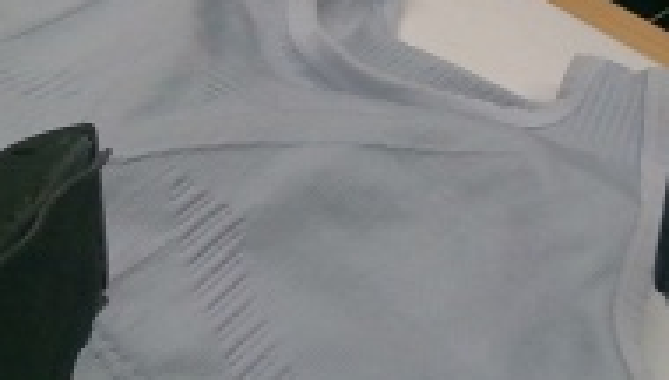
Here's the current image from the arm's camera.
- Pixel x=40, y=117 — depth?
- around 21.0 cm
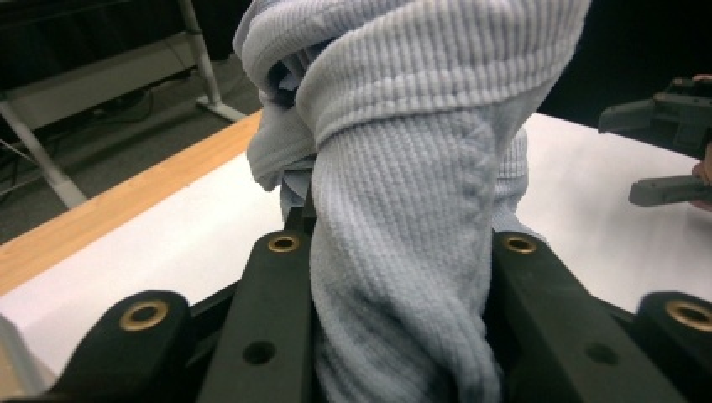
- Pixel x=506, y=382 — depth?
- around 6.5 cm
